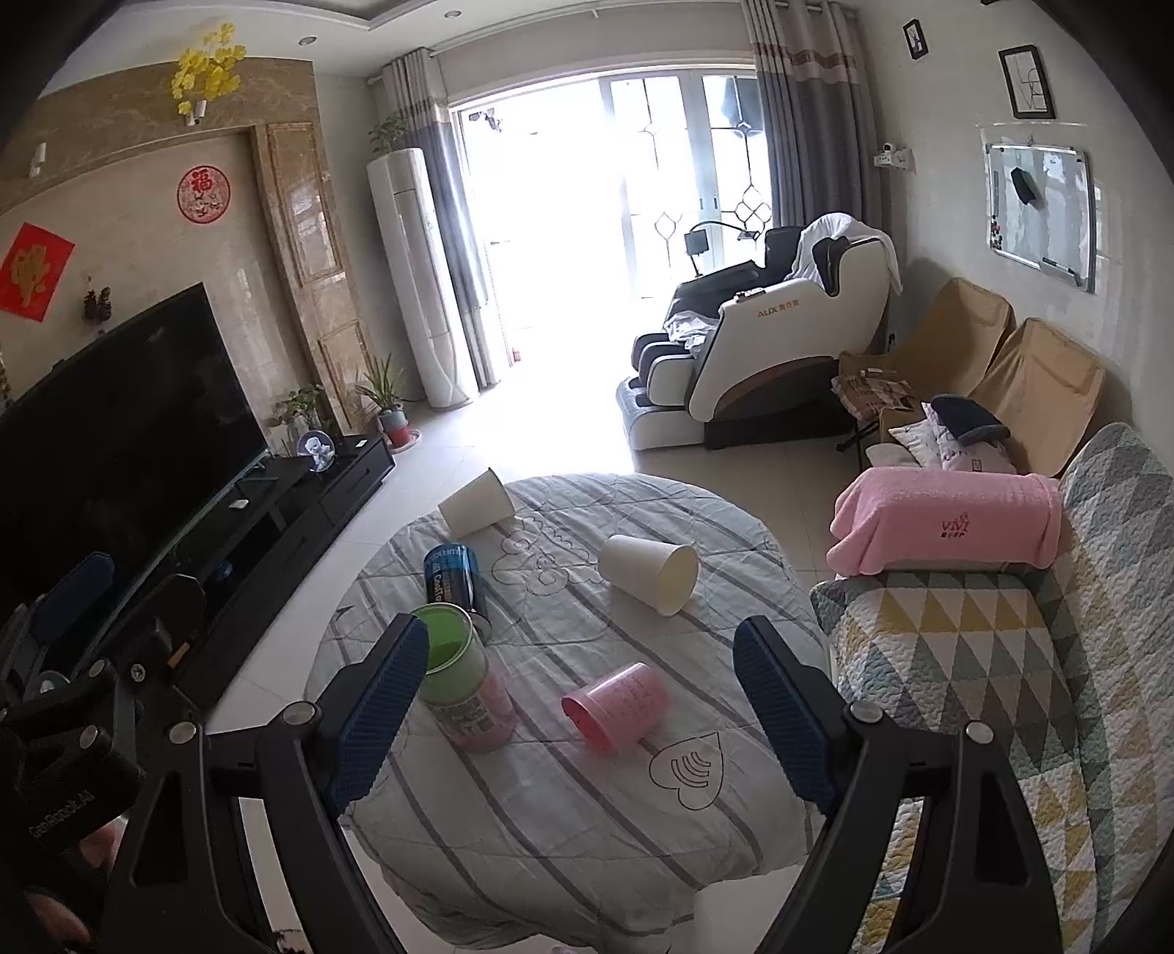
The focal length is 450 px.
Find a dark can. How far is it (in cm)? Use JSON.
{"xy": [450, 564], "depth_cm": 47.2}
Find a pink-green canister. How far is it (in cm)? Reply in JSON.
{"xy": [462, 690], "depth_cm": 29.9}
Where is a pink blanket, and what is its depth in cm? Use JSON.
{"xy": [899, 514], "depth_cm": 74.0}
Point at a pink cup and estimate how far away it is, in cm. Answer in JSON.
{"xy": [613, 710], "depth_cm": 31.6}
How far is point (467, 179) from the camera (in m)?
2.318
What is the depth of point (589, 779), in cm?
32.0
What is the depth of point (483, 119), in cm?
247.0
